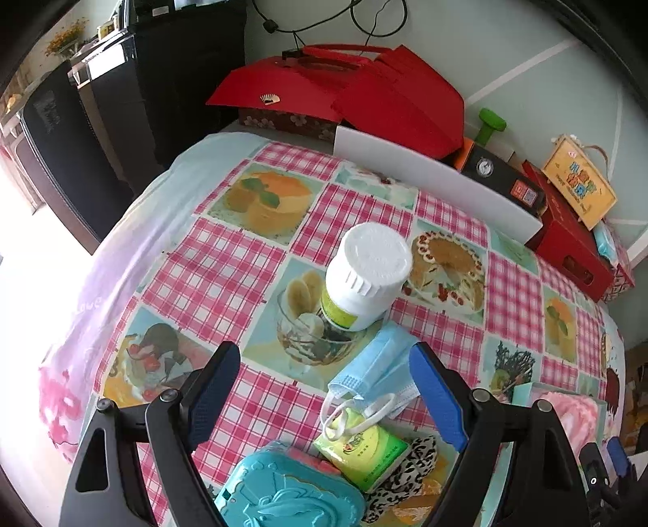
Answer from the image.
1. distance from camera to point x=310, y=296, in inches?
9.8 inches or so.
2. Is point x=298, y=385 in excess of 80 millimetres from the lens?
yes
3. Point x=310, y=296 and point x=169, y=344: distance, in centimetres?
Estimated: 15.1 centimetres.
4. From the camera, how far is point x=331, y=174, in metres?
Close to 0.327 metres.
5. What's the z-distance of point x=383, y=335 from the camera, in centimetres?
Point x=383, y=335 sits about 21.5 centimetres away.
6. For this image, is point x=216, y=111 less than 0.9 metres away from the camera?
yes
